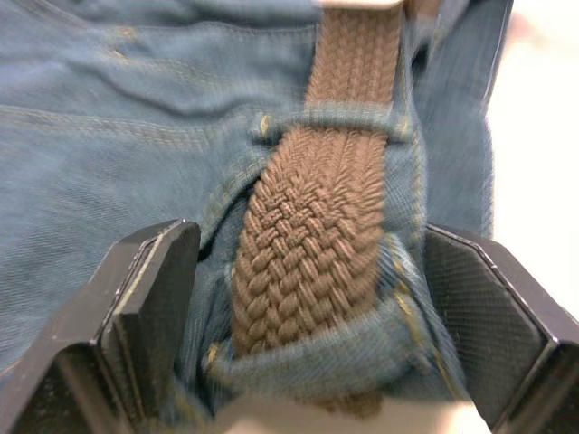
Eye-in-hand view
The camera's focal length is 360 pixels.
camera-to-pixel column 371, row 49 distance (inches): 5.1
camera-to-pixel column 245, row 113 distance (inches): 6.0
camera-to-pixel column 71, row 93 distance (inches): 6.8
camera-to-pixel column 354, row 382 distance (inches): 2.9
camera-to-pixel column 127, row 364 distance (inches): 2.4
